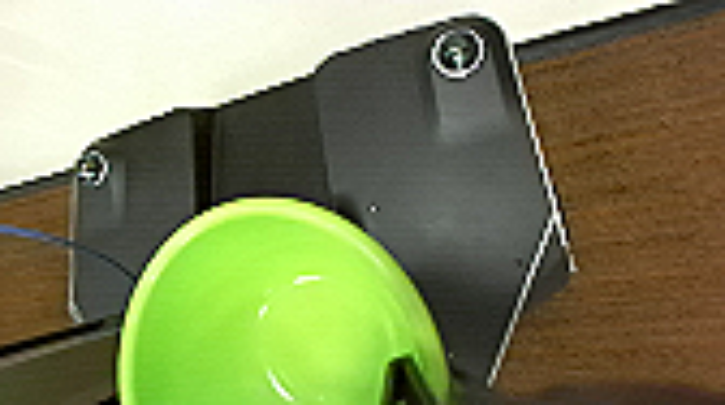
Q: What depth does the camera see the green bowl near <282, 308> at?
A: 176 millimeters
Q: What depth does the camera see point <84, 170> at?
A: 575 millimeters
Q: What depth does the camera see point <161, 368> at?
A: 153 millimeters
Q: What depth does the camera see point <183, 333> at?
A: 165 millimeters
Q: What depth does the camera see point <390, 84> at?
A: 447 millimeters
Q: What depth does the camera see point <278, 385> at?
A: 167 millimeters
